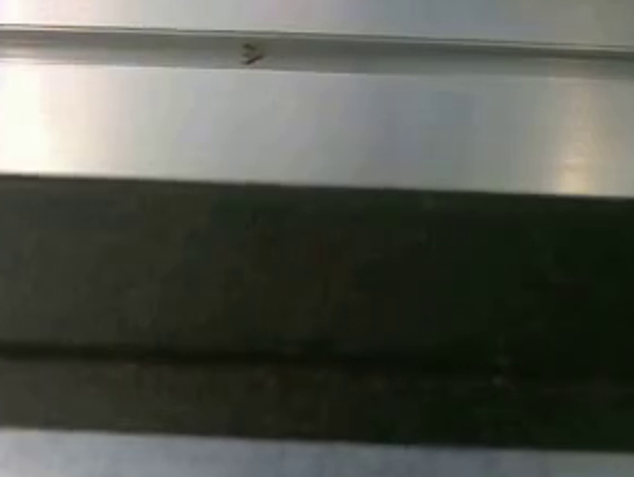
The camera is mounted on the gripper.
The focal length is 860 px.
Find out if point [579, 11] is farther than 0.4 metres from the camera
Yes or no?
No.
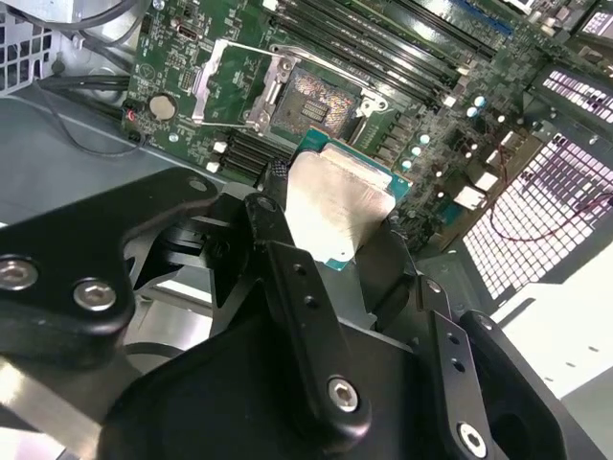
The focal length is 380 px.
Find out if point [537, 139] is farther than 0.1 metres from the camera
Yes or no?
Yes.
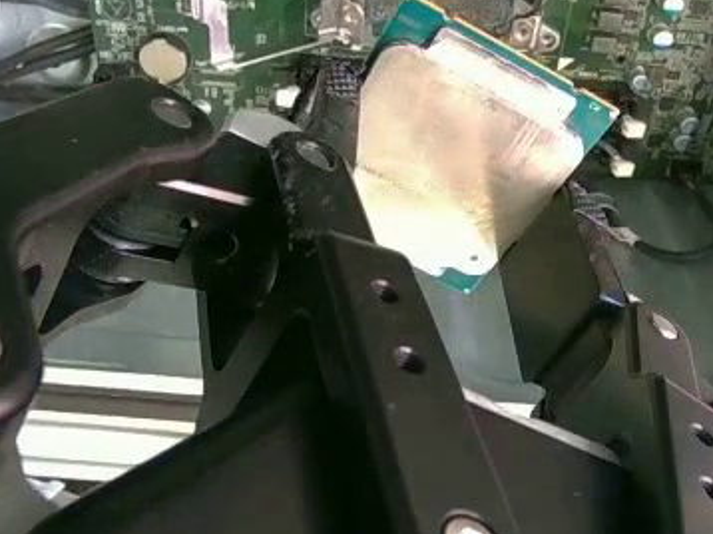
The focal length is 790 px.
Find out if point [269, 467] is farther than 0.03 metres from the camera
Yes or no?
Yes.
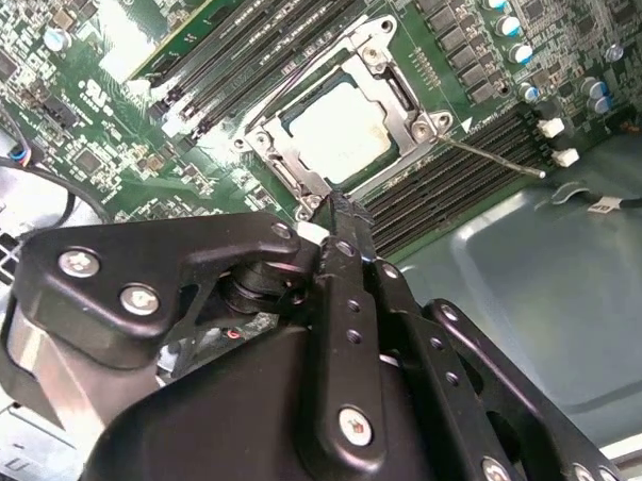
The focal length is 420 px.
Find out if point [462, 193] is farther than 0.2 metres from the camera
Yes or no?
Yes.
